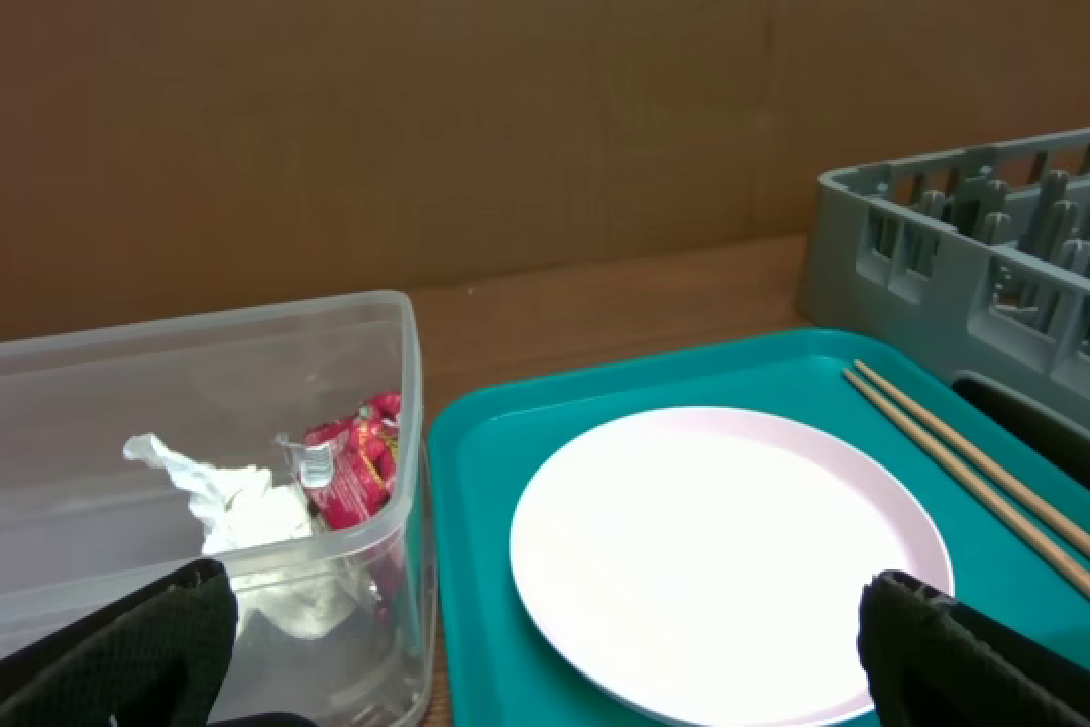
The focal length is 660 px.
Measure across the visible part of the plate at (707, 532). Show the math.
Real size ≈ 18.0 cm
Edges: (511, 566), (949, 566)
Apparent size = 949 − 511 = 438 px
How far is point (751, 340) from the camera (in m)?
0.44
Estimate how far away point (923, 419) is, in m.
0.37
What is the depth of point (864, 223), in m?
0.43
